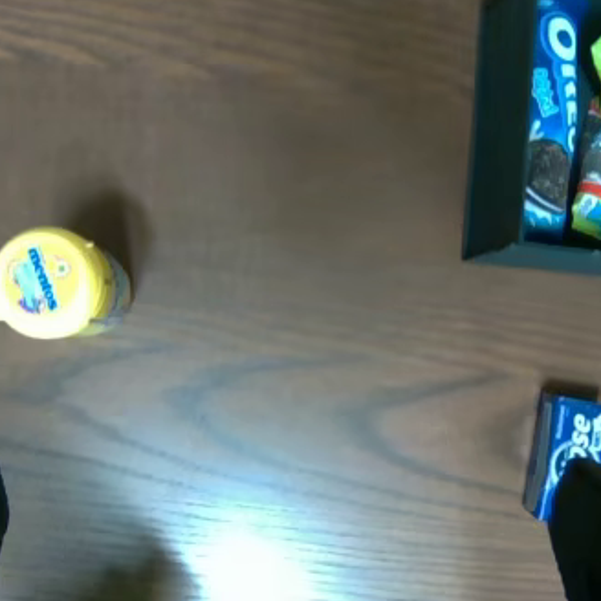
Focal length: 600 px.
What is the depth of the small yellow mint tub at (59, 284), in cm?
29.5
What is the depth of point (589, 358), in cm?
39.2
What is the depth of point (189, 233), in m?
0.391
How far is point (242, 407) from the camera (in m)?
0.382
